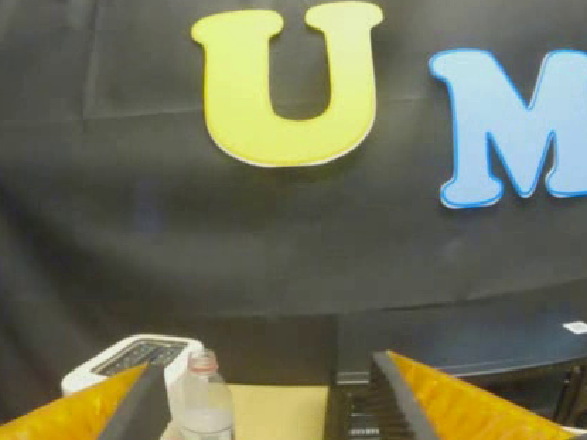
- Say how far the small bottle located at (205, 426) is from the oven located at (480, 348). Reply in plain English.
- The actual distance between the small bottle located at (205, 426) and the oven located at (480, 348) is close to 326 millimetres.
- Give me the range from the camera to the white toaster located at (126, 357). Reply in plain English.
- Along the camera's viewing axis, the white toaster located at (126, 357) is 560 millimetres out.
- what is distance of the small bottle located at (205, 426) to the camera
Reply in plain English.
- The small bottle located at (205, 426) has a depth from the camera of 457 millimetres.
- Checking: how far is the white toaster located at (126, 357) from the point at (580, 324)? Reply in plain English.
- The distance of the white toaster located at (126, 357) from the point at (580, 324) is about 602 millimetres.
